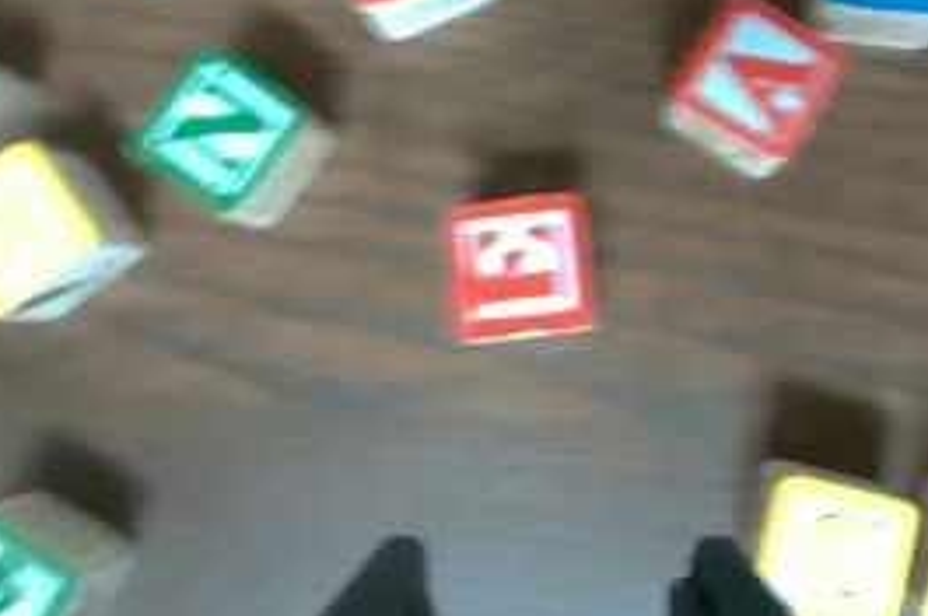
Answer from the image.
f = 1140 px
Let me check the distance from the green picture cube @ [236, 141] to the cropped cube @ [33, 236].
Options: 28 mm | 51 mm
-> 51 mm
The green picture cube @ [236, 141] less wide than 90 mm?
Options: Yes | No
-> Yes
